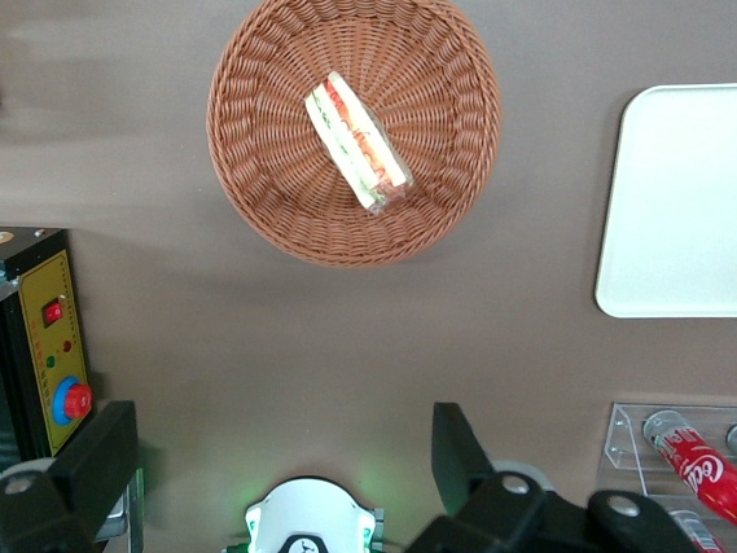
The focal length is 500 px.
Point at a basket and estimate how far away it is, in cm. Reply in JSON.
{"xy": [253, 176], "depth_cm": 55.6}
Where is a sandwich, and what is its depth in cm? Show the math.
Position in the image: (355, 146)
Edges: (332, 157), (380, 127)
Size in pixels = √((380 - 332)² + (157 - 127)²) = 57 px
True size ≈ 5.3 cm
Depth = focal length · true size / size in pixels = 500 · 5.3 / 57 = 46.5 cm
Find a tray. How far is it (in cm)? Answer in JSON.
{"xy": [671, 205], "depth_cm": 56.1}
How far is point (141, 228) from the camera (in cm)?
61.3
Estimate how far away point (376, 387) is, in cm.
66.4
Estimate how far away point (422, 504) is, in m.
0.723
